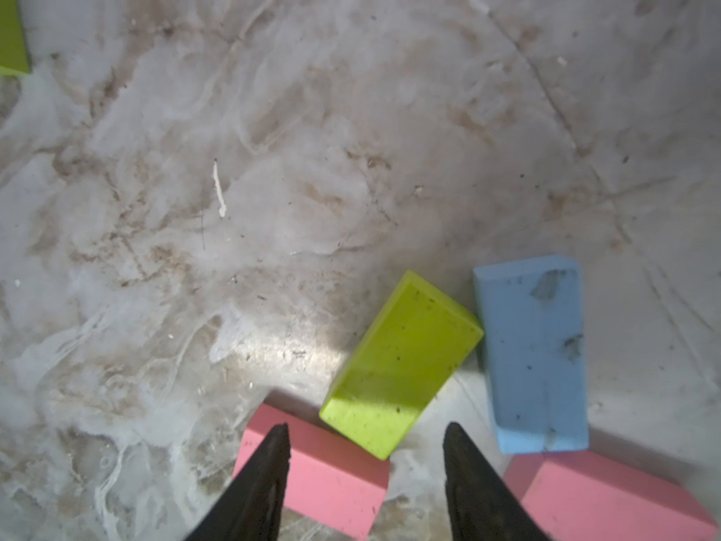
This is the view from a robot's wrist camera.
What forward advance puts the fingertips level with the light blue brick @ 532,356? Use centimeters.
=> approx. 1.3 cm
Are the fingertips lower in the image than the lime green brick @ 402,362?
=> yes
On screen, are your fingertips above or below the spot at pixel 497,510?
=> above
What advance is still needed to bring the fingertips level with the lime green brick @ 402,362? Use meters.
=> approx. 0.017 m
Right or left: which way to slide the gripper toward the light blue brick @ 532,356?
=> right
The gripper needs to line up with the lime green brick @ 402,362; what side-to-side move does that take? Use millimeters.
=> right 11 mm
